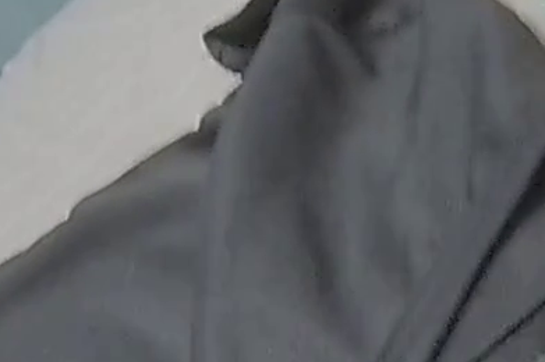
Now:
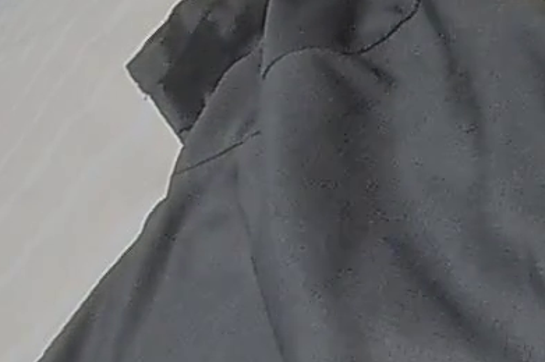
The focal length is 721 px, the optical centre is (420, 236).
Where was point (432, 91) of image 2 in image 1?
[395, 85]
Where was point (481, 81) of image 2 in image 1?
[431, 78]
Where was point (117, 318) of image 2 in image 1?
[91, 249]
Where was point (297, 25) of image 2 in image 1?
out of view
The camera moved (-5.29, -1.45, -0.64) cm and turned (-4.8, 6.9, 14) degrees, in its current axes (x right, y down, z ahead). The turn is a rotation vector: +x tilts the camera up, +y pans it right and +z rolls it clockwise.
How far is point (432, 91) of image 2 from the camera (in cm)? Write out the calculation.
In image 1: (395, 85)
Lens distortion: small
Corrected for the turn = (395, 85) rotated by (4.8, -6.9, -14) degrees = (262, 40)
Parallax in x = 262 - 432 = -170 px
Pixels from centre = 262 - 420 = -158 px
Depth = (focal length * move right - pixels from centre * move ahead) / parallax = (721 * (-5.29) - (-158) * (-0.64)) / (-170) = (-3814.09 - 101.12) / (-170) = -3915.21 / (-170) = 23.0 cm
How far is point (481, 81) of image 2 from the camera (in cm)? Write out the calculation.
In image 1: (431, 78)
Lens distortion: small
Corrected for the turn = (431, 78) rotated by (4.8, -6.9, -14) degrees = (297, 25)
Parallax in x = 297 - 481 = -184 px
Pixels from centre = 297 - 420 = -123 px
Depth = (focal length * move right - pixels from centre * move ahead) / parallax = (721 * (-5.29) - (-123) * (-0.64)) / (-184) = (-3814.09 - 78.72) / (-184) = -3892.81 / (-184) = 21.2 cm
